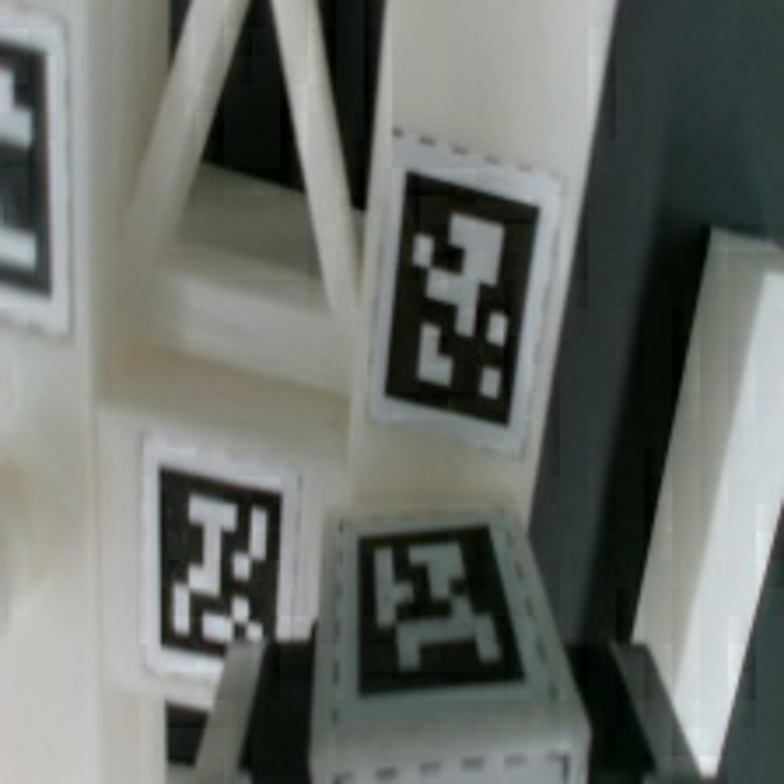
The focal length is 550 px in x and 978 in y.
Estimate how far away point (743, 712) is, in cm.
22.5
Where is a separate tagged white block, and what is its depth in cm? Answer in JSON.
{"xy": [722, 488], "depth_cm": 17.0}
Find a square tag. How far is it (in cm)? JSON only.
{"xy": [467, 264], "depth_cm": 8.6}
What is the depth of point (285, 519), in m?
0.098
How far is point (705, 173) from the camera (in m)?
0.179
